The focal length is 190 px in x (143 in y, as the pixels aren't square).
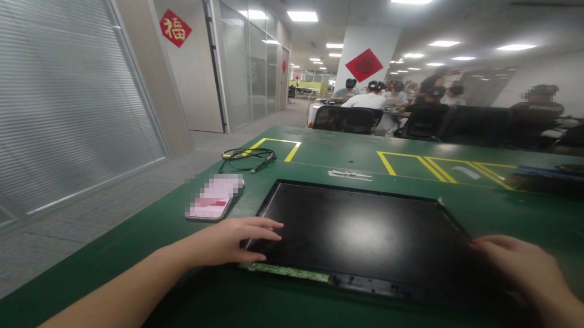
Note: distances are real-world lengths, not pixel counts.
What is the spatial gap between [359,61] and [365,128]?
3.795 meters

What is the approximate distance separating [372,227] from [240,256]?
128.7 centimetres

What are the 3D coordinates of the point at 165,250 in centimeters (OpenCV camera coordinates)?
(-15.8, 14.5, 24.3)

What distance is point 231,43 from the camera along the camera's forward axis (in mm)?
2411

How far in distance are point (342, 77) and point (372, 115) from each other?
3493 mm

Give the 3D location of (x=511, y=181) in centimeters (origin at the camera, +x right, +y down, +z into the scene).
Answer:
(78.9, 8.4, 63.5)

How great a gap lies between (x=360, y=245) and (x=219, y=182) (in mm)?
1389

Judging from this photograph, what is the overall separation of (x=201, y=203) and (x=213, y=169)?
0.679ft

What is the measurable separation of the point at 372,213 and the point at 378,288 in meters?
1.086

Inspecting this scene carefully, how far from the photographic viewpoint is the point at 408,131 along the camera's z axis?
2.411 meters

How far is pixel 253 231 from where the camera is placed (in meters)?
0.283

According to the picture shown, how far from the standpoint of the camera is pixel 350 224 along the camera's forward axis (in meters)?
1.313

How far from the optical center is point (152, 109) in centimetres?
171.6

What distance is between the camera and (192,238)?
0.858 ft

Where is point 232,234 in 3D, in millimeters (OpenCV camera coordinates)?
(-83, 130, 266)

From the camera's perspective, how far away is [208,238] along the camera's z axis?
10.20 inches

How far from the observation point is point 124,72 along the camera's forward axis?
1443 millimetres

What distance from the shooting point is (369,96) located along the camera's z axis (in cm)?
231.4
